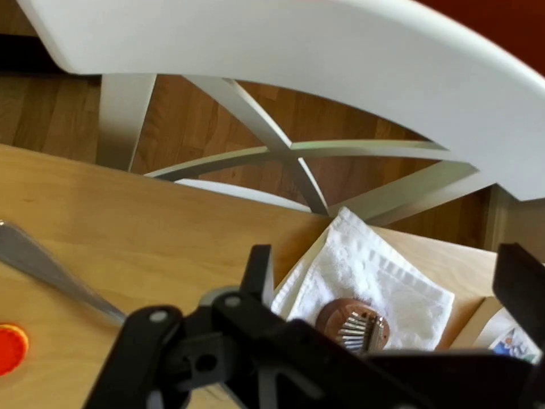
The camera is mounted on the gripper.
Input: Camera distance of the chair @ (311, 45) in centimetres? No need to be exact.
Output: About 26 cm
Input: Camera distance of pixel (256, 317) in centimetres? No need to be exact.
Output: About 11 cm
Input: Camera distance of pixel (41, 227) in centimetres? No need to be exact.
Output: About 31 cm
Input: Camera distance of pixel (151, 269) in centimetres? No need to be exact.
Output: About 34 cm
